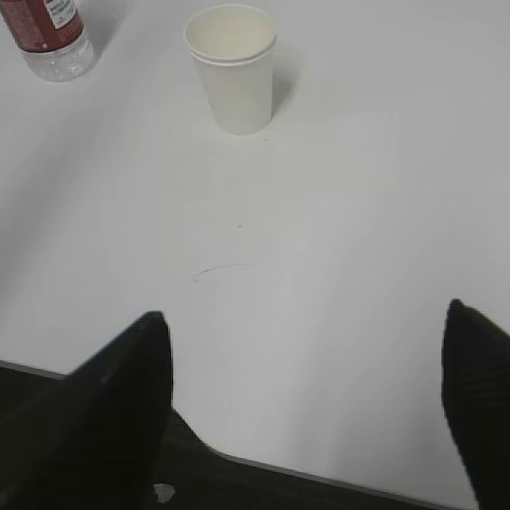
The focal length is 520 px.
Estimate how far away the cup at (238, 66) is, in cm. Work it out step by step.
Actual span ≈ 6.1 cm
Edges: (202, 81), (273, 53)
Span in pixels = √((273 - 202)² + (81 - 53)²) = 76 px
Depth = focal length × actual span / span in pixels = 520 × 6.1 / 76 = 41.7 cm
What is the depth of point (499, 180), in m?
0.441
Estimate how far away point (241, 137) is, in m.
0.472
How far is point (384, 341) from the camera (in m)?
0.359
